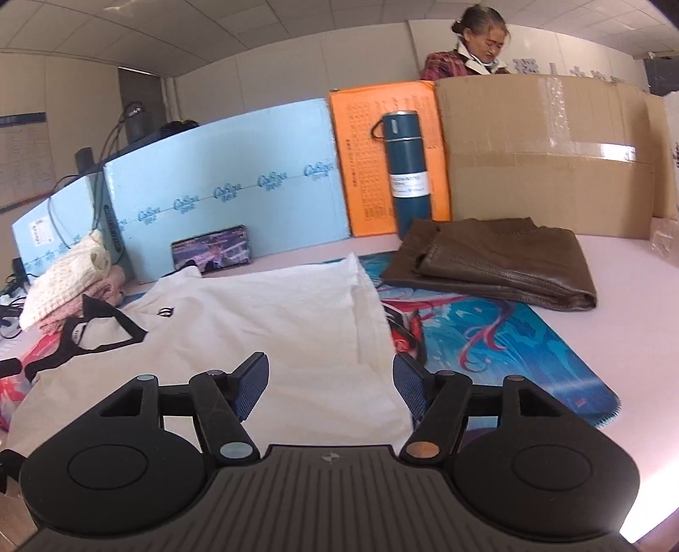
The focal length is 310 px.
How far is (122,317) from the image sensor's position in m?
0.380

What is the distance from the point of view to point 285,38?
331.7cm

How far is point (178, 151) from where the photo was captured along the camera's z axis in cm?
53.0

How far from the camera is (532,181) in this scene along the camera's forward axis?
443mm

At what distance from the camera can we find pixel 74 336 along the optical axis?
36.4cm

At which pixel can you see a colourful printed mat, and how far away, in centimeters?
(509,339), 24.0 centimeters

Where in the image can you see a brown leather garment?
[500,263]

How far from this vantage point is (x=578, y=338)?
0.212m

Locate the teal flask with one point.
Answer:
(408,169)

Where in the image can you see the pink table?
(628, 305)

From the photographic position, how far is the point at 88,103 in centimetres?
213.7

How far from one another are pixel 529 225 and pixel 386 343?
0.332m

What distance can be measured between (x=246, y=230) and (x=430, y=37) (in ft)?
14.016

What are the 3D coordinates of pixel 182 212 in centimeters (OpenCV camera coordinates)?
(-29.1, -14.0, 57.4)

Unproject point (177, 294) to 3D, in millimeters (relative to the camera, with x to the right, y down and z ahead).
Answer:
(-234, 19, 451)

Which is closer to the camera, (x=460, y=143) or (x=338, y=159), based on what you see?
(x=460, y=143)

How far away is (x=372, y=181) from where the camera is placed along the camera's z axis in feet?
1.893

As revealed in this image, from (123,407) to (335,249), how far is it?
51.8cm

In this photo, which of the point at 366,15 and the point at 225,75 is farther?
the point at 225,75

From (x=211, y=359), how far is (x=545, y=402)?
11.35 inches

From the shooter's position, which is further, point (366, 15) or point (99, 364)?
point (366, 15)

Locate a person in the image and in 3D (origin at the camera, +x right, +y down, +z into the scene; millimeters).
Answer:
(471,51), at (547, -885, 879)
